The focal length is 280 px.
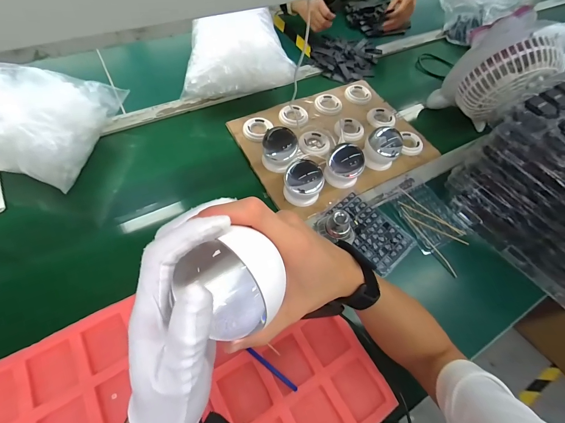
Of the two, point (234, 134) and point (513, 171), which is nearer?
point (513, 171)

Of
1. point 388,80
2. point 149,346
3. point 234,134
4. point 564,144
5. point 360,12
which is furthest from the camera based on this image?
point 388,80

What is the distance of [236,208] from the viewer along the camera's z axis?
18.9 centimetres

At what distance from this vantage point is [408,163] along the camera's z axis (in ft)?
2.19

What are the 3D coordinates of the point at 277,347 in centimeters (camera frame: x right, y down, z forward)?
(-0.7, 20.4, 42.2)

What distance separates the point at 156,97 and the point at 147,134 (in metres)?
0.41

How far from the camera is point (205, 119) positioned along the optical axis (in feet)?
2.47

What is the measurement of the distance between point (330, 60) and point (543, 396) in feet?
4.95

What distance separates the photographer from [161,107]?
2.334 ft

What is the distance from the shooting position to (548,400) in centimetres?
111.4

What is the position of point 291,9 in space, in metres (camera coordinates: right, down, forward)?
(0.030, -0.639, 0.893)

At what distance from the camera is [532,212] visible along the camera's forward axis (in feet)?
1.65

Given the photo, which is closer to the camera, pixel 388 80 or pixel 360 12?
pixel 360 12

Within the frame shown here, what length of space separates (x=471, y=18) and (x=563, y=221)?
83.0 cm

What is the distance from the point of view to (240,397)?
390mm

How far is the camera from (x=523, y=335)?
1.21 metres

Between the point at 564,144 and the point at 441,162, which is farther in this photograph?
the point at 441,162

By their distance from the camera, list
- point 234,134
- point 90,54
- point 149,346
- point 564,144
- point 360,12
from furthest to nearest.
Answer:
point 360,12, point 90,54, point 234,134, point 564,144, point 149,346

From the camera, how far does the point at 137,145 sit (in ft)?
2.38

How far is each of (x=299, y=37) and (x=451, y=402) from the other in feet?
3.33

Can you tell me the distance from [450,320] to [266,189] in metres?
0.47

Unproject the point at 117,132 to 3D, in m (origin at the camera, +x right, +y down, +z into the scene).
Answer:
(-0.383, -0.184, 0.658)

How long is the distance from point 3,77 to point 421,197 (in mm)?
828
